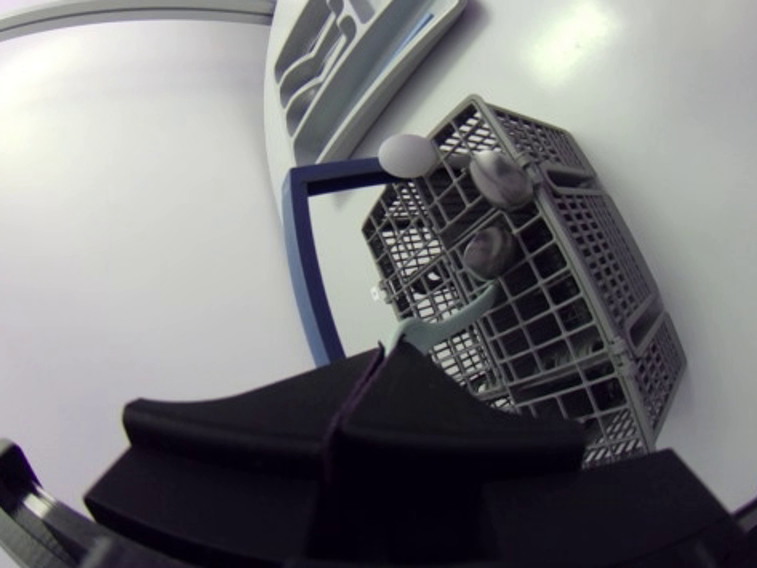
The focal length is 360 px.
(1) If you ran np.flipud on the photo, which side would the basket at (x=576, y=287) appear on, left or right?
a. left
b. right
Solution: b. right
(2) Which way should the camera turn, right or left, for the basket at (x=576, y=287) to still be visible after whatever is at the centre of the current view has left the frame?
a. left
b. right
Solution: b. right
